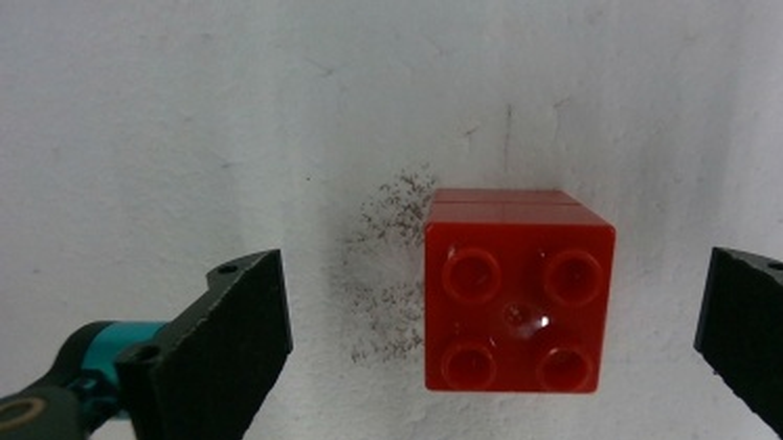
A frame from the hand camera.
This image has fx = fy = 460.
Planning a pinch grasp: is the red four-stud brick narrower than the 2 inches finger gap? Return a boolean. true
Checking: how far is the red four-stud brick from my camera right now? Roughly is fine. Say it as you would aloud. three inches
